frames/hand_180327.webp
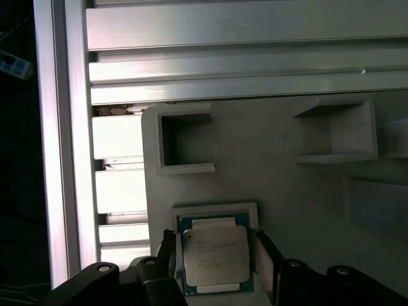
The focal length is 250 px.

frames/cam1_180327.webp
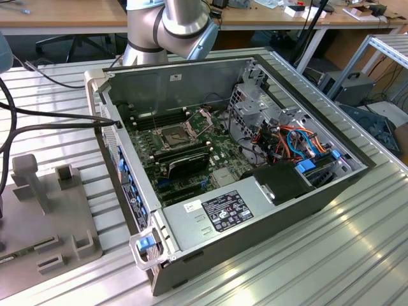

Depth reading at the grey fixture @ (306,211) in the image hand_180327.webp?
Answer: 18.1 cm
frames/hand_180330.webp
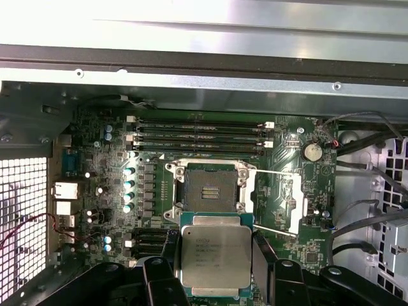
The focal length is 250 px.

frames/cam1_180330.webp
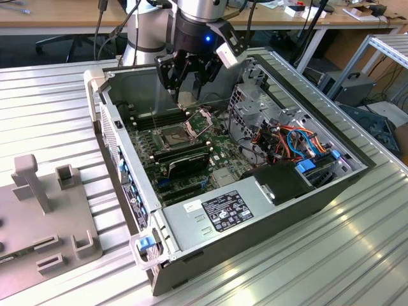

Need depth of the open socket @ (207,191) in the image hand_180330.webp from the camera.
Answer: 28.6 cm
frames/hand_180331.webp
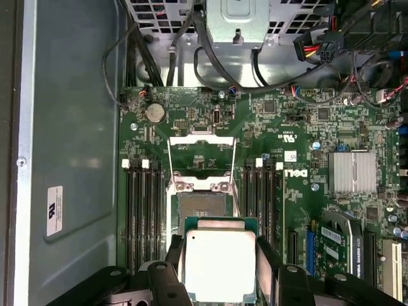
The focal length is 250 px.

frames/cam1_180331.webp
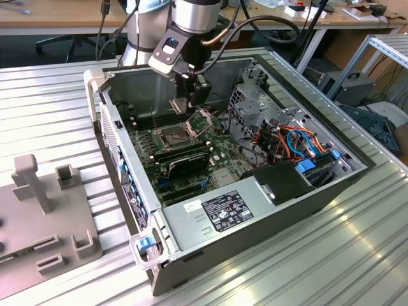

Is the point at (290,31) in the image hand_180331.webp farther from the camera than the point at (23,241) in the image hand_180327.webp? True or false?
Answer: false
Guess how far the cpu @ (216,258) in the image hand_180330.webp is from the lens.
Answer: 15.1 cm
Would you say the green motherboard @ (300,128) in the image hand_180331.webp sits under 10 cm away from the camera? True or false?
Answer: false
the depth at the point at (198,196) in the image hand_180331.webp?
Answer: 26.8 cm
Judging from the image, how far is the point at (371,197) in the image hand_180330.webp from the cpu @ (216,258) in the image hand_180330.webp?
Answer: 25.5 cm
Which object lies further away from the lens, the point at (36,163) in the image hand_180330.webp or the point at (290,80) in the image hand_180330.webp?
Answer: the point at (36,163) in the image hand_180330.webp
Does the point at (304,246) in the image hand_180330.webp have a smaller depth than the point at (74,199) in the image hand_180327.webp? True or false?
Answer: false
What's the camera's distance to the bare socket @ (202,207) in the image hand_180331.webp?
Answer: 26.9 cm
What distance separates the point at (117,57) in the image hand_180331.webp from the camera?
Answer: 27.1 cm
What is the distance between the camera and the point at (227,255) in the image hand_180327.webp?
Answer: 16.5 cm
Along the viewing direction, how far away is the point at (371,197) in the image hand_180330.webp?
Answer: 30.8 cm
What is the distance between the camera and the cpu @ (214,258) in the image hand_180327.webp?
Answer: 16.5 cm
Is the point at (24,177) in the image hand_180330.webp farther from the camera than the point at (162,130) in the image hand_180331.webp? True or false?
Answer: false
